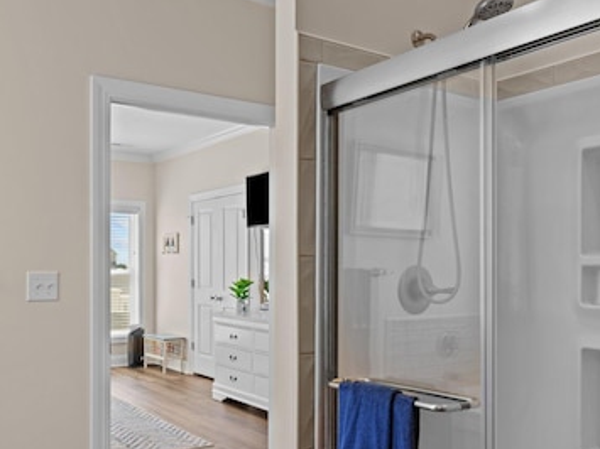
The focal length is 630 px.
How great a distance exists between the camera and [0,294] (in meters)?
2.47

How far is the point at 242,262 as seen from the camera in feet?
20.3

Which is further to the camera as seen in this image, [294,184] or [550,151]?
[294,184]

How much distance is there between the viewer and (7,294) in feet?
8.16

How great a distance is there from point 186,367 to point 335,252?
5.68 meters

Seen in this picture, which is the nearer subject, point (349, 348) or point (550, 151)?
point (550, 151)

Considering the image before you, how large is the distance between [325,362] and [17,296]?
1.40 metres

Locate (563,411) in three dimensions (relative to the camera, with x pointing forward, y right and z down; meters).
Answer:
(1.53, 0.65, 0.46)

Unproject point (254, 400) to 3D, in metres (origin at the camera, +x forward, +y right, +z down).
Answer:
(5.32, -0.39, 1.52)

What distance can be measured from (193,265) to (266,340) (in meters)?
2.07

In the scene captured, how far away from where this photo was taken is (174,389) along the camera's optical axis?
6.27 m

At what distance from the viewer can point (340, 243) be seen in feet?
5.99

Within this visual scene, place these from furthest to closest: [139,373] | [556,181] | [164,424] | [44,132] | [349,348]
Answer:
[139,373]
[164,424]
[44,132]
[349,348]
[556,181]

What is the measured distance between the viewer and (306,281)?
1828 mm

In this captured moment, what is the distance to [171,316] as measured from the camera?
7556 mm

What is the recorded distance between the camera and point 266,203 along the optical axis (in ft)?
19.0

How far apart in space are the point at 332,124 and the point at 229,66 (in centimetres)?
139

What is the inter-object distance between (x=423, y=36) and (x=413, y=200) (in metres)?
0.60

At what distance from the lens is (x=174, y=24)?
293cm

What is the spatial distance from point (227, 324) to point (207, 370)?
114 centimetres

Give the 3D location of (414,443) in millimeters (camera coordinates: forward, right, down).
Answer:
(1503, 278, 531)

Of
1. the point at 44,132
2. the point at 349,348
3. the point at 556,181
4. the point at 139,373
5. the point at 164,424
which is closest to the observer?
the point at 556,181

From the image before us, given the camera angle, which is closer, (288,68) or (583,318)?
(583,318)
